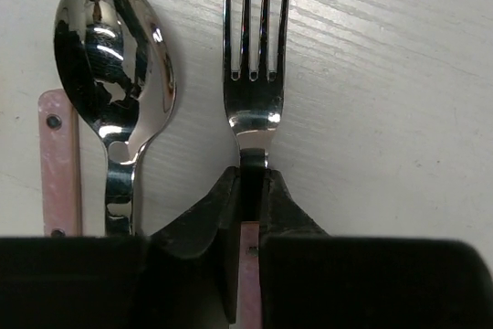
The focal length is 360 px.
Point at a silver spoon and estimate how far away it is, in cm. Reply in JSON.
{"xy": [115, 69], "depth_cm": 11.4}
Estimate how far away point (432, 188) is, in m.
0.158
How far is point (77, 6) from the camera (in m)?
0.107
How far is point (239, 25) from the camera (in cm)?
13.4
